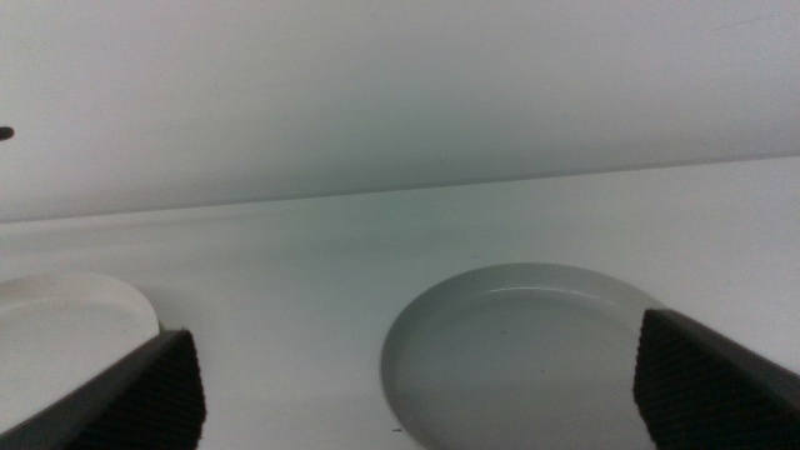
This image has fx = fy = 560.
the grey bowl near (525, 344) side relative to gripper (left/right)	right
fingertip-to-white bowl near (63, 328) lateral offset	left: 10.3 in
